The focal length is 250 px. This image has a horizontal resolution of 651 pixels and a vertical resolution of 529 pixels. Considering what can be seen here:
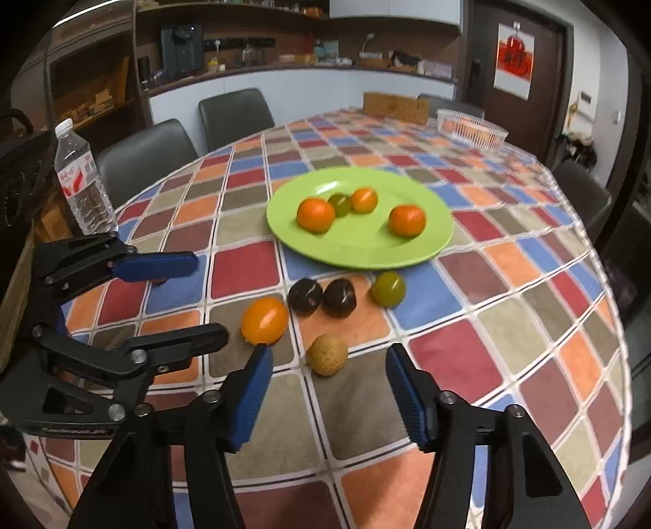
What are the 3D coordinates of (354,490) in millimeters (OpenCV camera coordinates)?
(15, 125, 111)

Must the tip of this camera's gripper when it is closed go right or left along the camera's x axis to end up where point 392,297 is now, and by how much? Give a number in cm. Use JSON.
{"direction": "right", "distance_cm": 4.9}

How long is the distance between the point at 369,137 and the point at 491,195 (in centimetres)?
34.7

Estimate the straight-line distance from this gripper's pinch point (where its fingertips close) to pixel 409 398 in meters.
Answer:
0.06

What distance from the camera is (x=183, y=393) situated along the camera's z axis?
0.15 metres

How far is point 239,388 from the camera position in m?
0.08

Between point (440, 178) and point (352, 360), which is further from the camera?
point (440, 178)

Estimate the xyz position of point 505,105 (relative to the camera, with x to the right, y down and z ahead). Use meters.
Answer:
(1.507, -1.498, 1.345)

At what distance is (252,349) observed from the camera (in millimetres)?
179

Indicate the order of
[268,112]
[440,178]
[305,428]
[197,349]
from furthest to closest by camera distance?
[268,112], [440,178], [305,428], [197,349]

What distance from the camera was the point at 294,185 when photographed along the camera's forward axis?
32.0cm

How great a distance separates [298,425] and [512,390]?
166 millimetres

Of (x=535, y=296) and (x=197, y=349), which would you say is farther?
(x=535, y=296)

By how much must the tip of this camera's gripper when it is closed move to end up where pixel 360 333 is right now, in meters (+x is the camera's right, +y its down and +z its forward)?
(0.023, 0.004, 0.059)

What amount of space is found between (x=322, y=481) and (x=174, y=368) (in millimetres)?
106

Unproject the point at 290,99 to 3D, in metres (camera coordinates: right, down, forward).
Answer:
(-0.236, -1.093, 1.217)

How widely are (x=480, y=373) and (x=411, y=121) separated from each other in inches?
35.92

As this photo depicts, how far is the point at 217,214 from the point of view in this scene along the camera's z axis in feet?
1.02

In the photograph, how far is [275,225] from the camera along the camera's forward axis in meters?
0.25

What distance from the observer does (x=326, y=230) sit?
0.27 m

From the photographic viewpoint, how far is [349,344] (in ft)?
0.60

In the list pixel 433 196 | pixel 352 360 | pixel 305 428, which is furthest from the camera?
pixel 433 196

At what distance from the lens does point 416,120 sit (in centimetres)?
74.9

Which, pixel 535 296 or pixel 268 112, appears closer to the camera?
pixel 535 296

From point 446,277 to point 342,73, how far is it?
2073 millimetres

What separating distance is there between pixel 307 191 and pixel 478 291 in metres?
0.24

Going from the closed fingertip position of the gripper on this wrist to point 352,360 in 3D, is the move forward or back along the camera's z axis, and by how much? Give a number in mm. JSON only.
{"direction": "forward", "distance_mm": 44}
